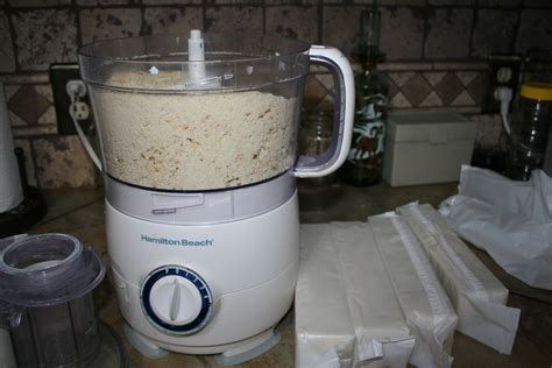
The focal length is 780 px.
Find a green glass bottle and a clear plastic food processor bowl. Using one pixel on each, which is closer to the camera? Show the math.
Green glass bottle: at (368, 108), depth: about 115.3 cm
Clear plastic food processor bowl: at (196, 108), depth: about 71.0 cm
Compare the depths: 71.0 < 115.3
Answer: clear plastic food processor bowl
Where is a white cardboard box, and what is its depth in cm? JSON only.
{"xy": [426, 147], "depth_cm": 119.0}
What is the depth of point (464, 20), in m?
1.215
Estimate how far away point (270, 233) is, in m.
0.767
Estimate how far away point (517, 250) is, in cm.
95.7
